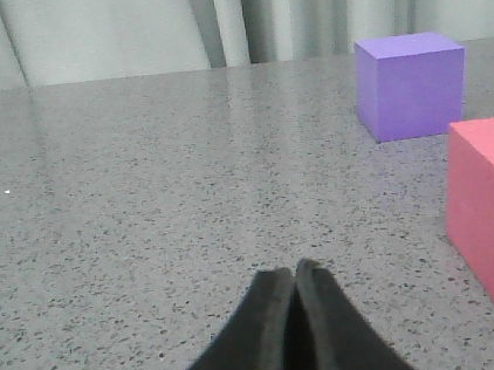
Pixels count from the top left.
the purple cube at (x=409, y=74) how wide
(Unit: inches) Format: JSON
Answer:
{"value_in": 3.0}
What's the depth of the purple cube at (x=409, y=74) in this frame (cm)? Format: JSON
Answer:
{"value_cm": 38.3}
